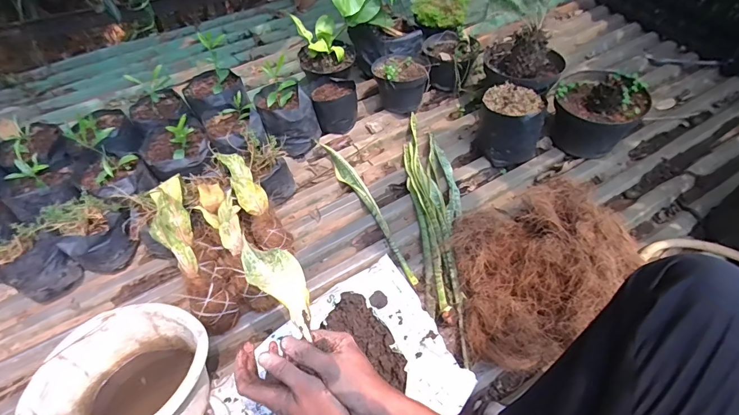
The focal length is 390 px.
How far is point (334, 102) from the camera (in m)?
1.105
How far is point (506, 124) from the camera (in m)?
0.967
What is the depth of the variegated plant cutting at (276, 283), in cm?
49.8
